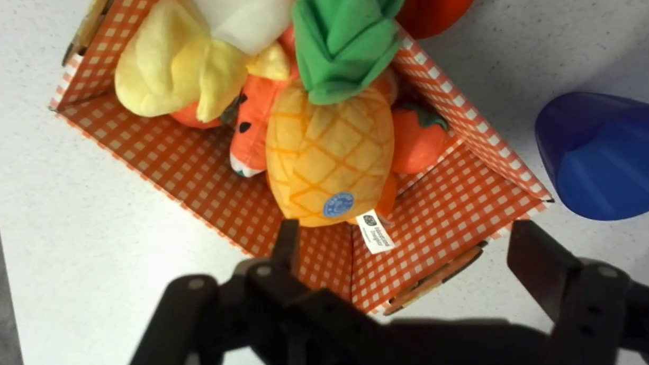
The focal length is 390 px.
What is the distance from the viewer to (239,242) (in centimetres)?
27.6

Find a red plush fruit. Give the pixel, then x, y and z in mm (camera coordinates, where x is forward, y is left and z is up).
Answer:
(416,142), at (269, -64, 28)

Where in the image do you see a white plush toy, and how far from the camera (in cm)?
(246, 17), 21.0 cm

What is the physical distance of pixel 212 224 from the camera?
268 mm

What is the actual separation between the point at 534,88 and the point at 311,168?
0.642 ft

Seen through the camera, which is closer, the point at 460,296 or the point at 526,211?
the point at 526,211

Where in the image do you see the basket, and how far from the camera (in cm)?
[156,156], 26.7 cm

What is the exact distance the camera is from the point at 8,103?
35.5cm

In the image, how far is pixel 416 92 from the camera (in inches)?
10.59

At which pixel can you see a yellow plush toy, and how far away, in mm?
[161, 71], 193 mm

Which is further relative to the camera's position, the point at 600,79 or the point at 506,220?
the point at 600,79

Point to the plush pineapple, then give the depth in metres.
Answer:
[328, 156], 0.214 metres

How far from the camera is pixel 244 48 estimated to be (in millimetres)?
221

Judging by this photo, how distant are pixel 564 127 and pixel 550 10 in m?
0.085

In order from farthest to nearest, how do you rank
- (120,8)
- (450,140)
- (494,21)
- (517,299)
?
1. (517,299)
2. (450,140)
3. (494,21)
4. (120,8)

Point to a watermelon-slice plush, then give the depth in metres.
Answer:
(250, 126), 0.269 metres

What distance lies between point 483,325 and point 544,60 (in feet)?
0.843

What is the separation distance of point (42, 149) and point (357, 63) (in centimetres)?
34.8

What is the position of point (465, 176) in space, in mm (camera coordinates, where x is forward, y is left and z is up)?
(290, -105, 5)

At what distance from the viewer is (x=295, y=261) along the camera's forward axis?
0.450 ft

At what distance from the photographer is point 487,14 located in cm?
27.4

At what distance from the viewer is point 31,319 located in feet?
1.655

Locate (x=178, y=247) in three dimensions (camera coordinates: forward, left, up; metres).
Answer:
(0.417, 0.157, -0.070)
